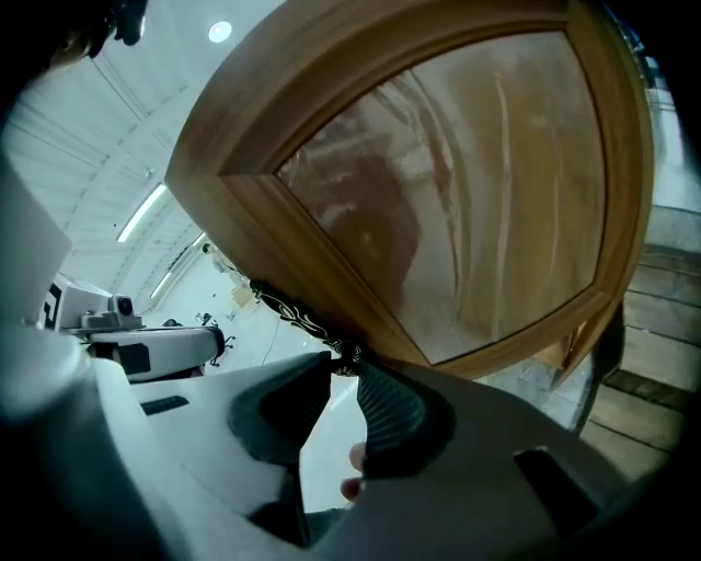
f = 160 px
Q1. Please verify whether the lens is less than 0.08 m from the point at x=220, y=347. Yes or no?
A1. No.

